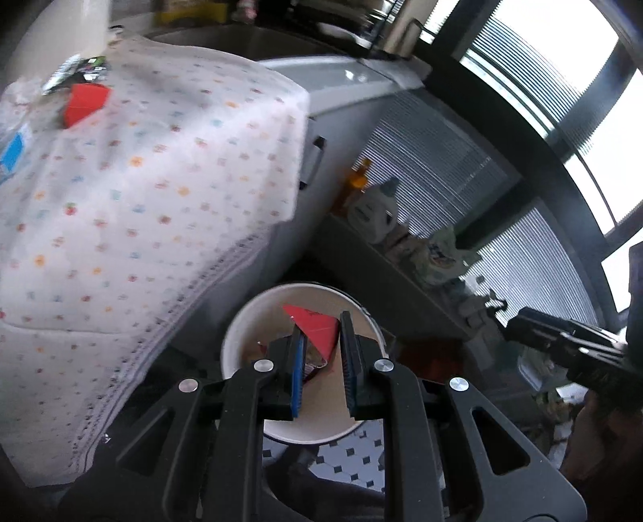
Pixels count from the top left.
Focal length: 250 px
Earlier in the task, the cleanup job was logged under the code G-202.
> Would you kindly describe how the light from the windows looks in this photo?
The windows are very bright and look washed out, while the area near the floor is darker.
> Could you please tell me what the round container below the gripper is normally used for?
Holding rubbish
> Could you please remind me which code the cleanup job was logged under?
G-202
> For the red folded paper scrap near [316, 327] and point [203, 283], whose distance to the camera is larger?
Point [203, 283].
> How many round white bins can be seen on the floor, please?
One
